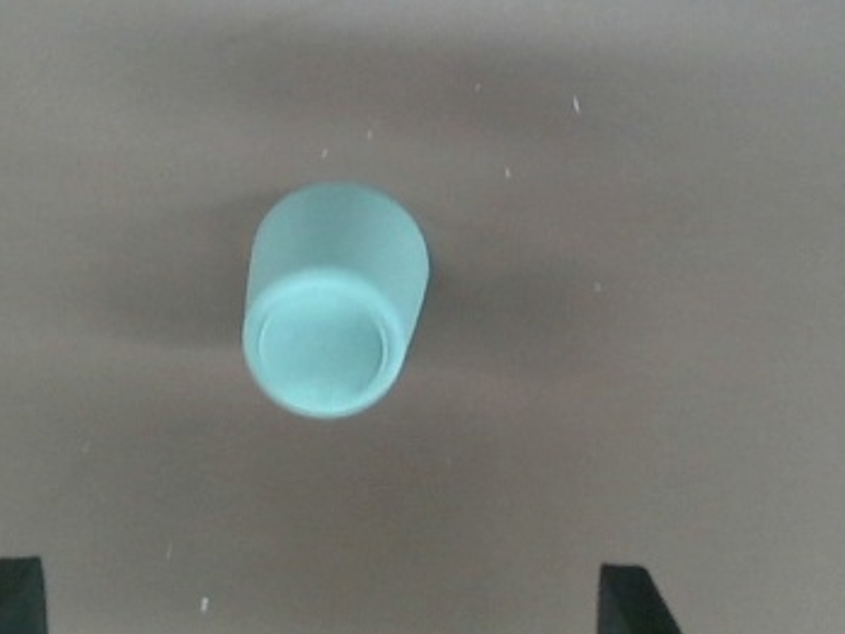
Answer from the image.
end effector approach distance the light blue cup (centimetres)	17.3
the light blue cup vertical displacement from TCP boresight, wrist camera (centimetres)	3.5 up
